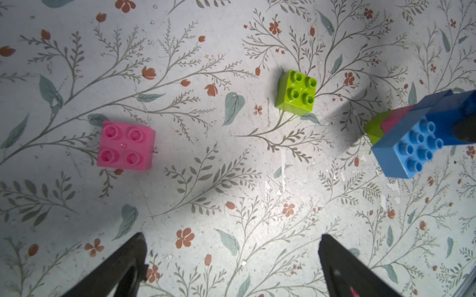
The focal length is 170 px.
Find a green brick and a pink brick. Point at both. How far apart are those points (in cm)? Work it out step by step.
Green brick: at (296, 92), depth ≈ 15.7 cm
Pink brick: at (125, 145), depth ≈ 12.3 cm
Difference in the image plane ≈ 14.6 cm
Depth difference = 15.7 - 12.3 = 3.4 cm
Distance = √(difference in the image plane² + depth difference²) = √(14.6² + 3.4²) = 15.0 cm
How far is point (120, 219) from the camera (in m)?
0.14
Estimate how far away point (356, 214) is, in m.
0.20
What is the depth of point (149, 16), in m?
0.15
